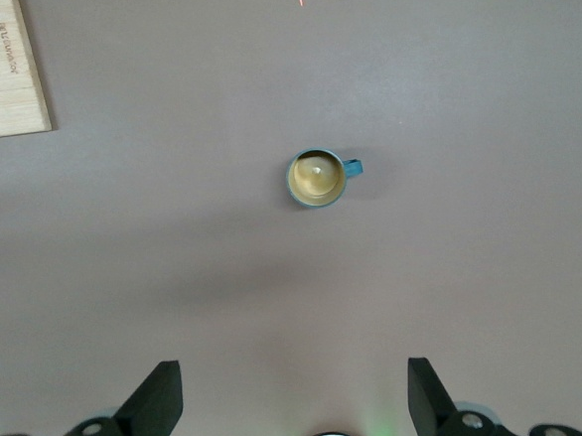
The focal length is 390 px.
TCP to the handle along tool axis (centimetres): 43
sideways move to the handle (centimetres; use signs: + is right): 7
